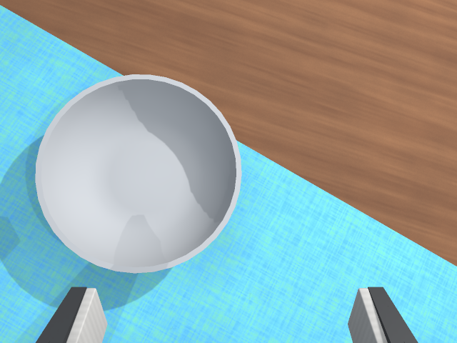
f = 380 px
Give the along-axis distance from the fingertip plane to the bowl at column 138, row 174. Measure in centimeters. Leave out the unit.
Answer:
13.2
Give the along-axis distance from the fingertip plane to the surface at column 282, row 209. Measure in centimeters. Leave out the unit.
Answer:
12.9
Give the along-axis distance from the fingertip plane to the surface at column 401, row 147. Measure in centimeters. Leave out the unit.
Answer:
17.0
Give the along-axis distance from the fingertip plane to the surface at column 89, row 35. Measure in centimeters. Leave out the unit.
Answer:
19.8
